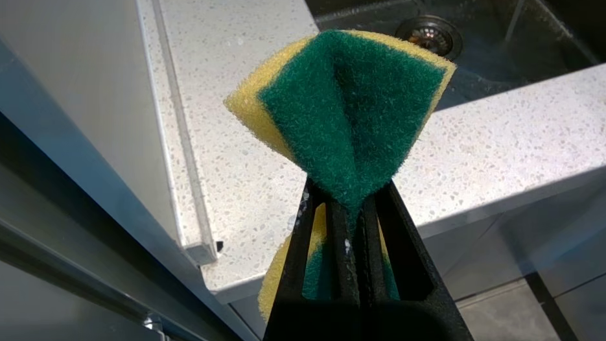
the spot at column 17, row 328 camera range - 180 millimetres
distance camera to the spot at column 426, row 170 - 359 millimetres
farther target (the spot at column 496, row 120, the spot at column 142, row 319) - the spot at column 496, row 120
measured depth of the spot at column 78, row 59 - 191 millimetres
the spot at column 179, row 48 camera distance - 437 millimetres
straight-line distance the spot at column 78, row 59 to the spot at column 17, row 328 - 120 millimetres
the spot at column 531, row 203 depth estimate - 389 millimetres
